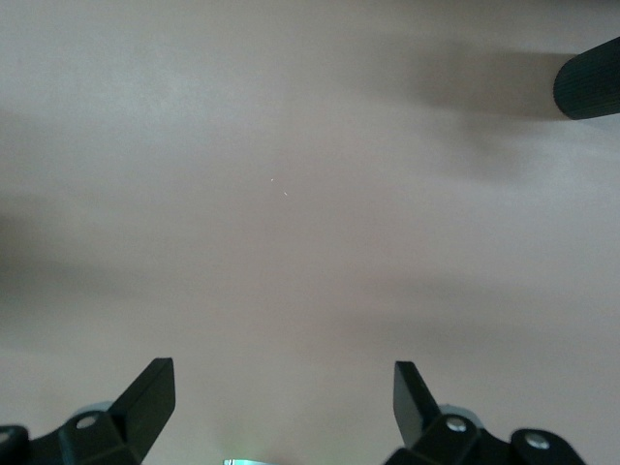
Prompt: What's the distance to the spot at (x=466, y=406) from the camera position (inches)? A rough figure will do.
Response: 26 inches

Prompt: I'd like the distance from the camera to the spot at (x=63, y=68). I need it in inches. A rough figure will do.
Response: 22 inches

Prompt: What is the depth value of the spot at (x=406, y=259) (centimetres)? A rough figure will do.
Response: 61 centimetres

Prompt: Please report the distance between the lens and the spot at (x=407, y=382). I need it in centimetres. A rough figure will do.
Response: 13 centimetres

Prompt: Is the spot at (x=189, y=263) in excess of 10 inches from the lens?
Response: Yes

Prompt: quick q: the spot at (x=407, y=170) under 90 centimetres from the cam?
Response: Yes

